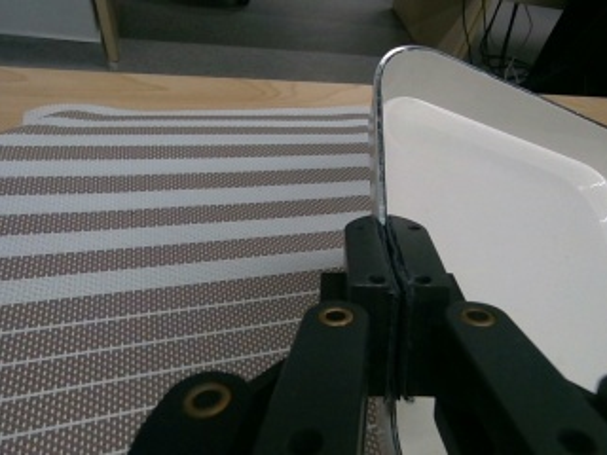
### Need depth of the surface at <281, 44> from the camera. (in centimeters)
146.9

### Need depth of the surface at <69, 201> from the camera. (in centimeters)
20.6

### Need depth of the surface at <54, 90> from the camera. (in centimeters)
28.2

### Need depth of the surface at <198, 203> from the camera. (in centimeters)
21.8

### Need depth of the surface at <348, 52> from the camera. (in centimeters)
152.1

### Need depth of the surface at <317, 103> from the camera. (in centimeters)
32.2

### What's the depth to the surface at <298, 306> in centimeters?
19.1

